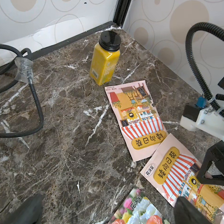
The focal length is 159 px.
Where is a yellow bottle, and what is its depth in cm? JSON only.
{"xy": [105, 64], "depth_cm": 32.5}
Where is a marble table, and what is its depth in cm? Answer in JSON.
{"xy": [65, 157], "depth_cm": 28.3}
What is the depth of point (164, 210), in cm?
28.1
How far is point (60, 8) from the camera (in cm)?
40.2
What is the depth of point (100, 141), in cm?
31.4
